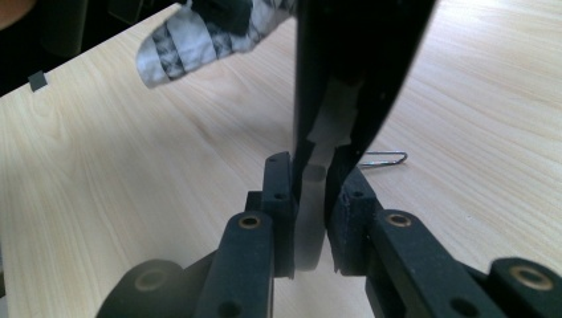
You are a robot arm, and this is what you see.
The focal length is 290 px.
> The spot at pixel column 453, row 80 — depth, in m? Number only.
0.256
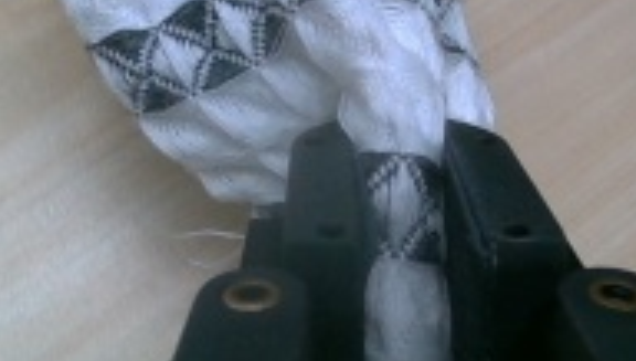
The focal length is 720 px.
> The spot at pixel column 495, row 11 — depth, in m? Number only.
0.174
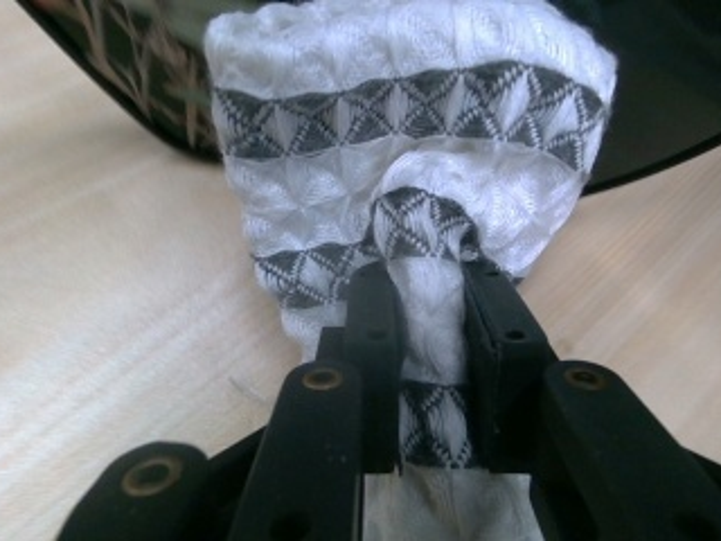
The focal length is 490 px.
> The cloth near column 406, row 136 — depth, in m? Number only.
0.078
